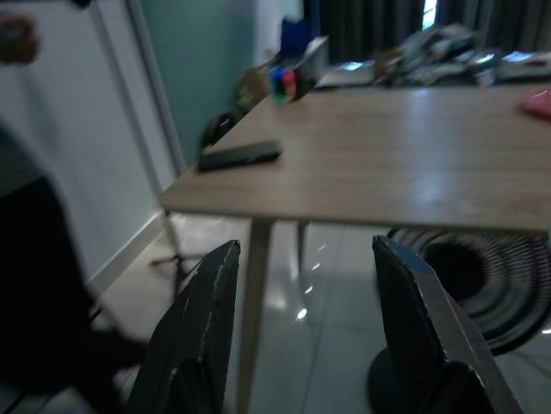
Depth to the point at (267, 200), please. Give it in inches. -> 19.9 inches.
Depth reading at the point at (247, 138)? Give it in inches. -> 28.8 inches.
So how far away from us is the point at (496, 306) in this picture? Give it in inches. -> 25.4 inches.
